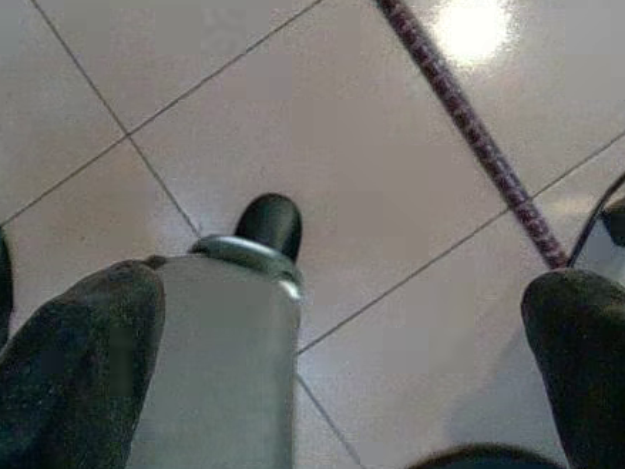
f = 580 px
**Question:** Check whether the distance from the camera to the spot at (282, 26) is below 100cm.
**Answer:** Yes

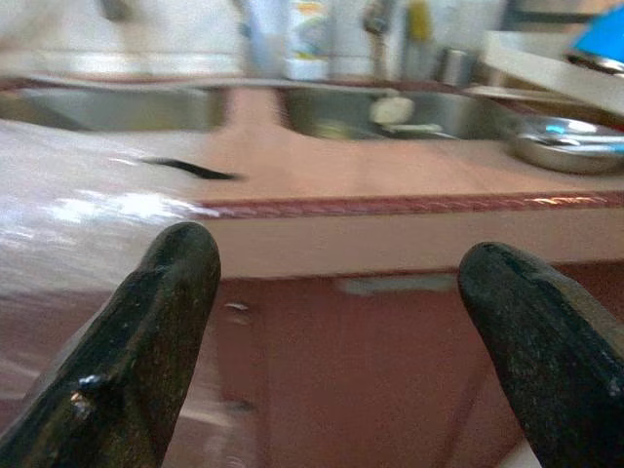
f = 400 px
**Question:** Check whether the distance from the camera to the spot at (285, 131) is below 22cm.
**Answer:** No

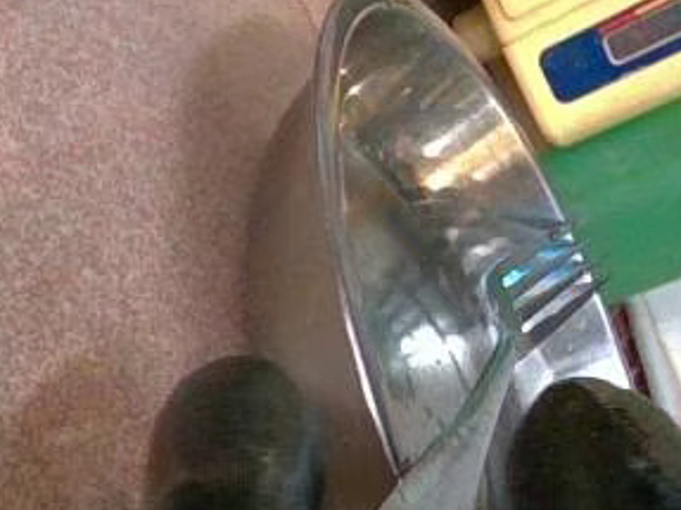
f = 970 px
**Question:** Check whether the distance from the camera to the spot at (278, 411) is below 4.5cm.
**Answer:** No

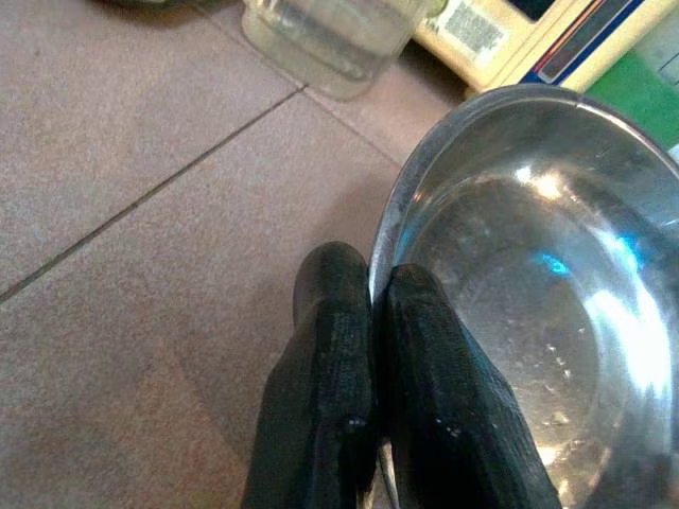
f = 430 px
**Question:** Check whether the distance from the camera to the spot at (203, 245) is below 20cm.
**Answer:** Yes

